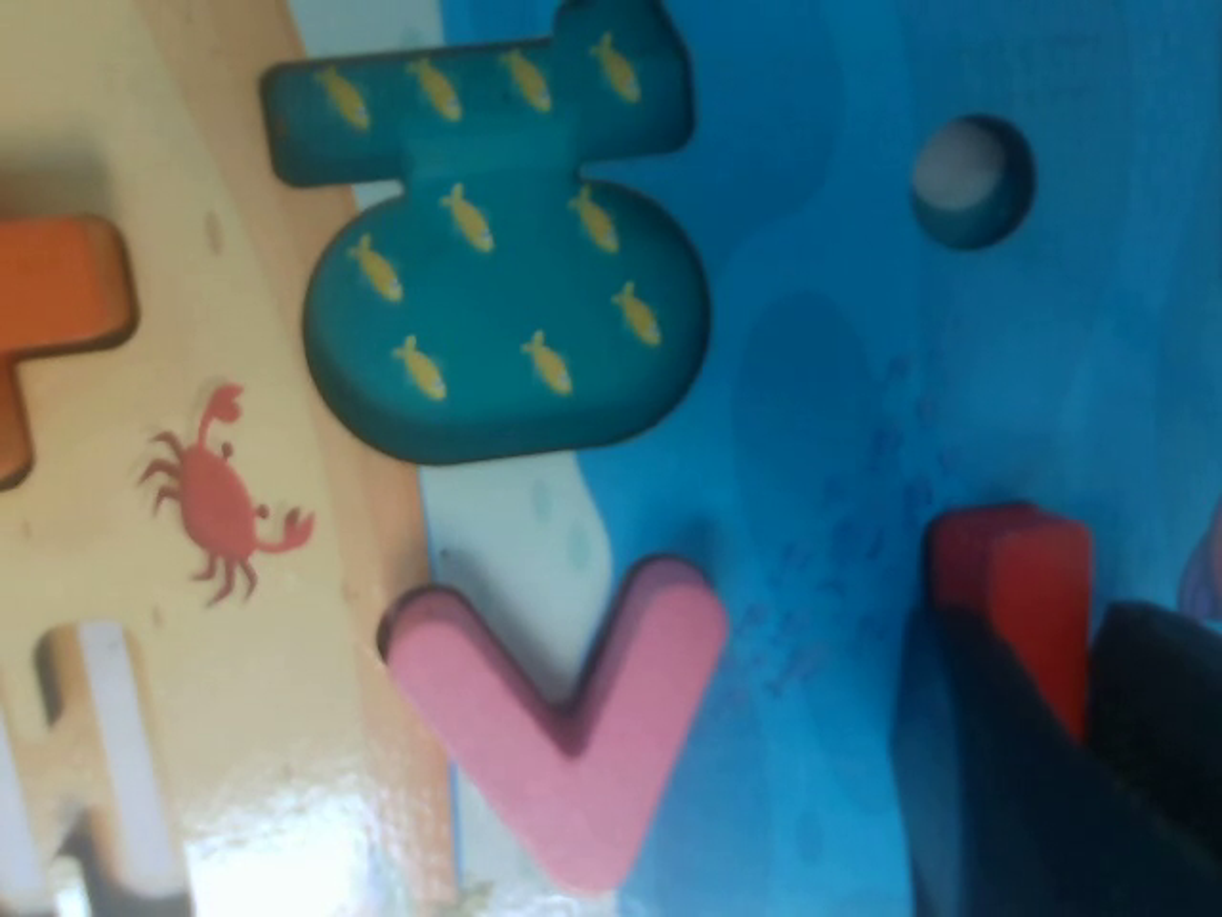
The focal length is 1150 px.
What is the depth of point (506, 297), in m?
0.118
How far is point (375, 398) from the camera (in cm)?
11.9
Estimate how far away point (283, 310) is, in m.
0.116
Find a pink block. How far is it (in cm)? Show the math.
Position in the image: (575, 778)
Opposite edges: (391, 627), (680, 747)
Span in pixels = sqrt((680 - 391)^2 + (747 - 627)^2) = 313 px
Physical span ≈ 3.4 cm
Distance = focal length * physical span / span in pixels = 1150 * 3.4 / 313 = 12.5 cm
